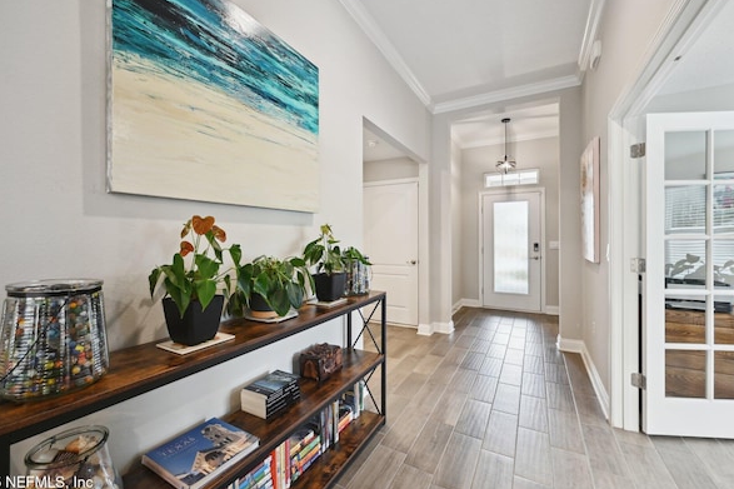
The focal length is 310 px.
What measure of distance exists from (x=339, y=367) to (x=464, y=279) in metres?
4.29

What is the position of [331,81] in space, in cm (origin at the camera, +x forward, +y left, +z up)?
(197, 23, 103)

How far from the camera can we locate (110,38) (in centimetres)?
90

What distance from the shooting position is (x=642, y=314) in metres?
2.01

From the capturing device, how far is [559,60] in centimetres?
298

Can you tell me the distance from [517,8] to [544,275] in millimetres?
3869

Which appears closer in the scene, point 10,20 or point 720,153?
point 10,20

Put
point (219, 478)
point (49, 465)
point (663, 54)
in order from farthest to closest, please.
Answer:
1. point (663, 54)
2. point (219, 478)
3. point (49, 465)

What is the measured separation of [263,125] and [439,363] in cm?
260

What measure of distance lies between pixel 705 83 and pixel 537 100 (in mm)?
1360

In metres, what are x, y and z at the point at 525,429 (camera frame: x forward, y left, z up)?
(2.01, -0.98, -1.15)

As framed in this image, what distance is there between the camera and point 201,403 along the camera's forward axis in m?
1.20

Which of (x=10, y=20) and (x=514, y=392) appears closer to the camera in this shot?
(x=10, y=20)

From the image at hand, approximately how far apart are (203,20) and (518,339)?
13.3 feet

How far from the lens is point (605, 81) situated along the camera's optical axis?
2.27 metres

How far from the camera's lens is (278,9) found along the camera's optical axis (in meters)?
1.54

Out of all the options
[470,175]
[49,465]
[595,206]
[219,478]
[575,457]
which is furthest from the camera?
[470,175]

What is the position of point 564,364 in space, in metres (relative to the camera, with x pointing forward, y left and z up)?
(3.04, -1.85, -1.13)

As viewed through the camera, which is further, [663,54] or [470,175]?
[470,175]

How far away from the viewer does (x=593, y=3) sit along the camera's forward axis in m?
2.23

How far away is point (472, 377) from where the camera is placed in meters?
2.74

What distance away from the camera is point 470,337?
12.6 ft

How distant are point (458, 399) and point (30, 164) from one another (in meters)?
2.59
